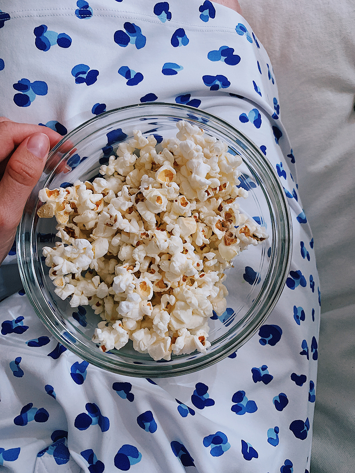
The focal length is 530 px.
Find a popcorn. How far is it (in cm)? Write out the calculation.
Position in the image: (151, 241)
Edges: (103, 351), (196, 128)
Size in the image = sqrt((196 - 103)**2 + (351 - 128)**2) = 242 px
Actual size ~ 16.5 cm
Distance from the camera = focal length * actual size / size in the image = 530 * 16.5 / 242 = 36.1 cm
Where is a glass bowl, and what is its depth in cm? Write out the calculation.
Position in the image: (240, 280)
Edges: (24, 210), (288, 269)
Size in the image = sqrt((288 - 24)**2 + (269 - 210)**2) = 271 px
Actual size ~ 20.4 cm
Distance from the camera = focal length * actual size / size in the image = 530 * 20.4 / 271 = 39.9 cm
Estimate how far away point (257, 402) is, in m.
0.435
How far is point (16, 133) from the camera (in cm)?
38.8
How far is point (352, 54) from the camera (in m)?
0.503
